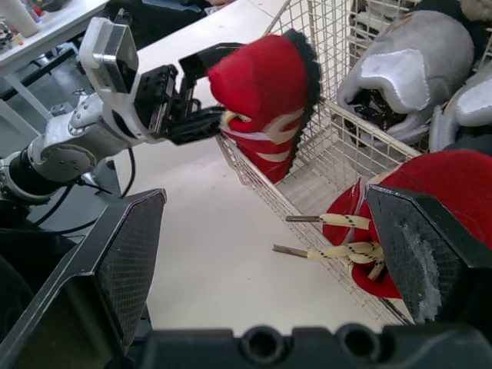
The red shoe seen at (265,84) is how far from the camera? Approximately 17.5 centimetres
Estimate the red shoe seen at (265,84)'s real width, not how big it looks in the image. Approximately 6.7 centimetres
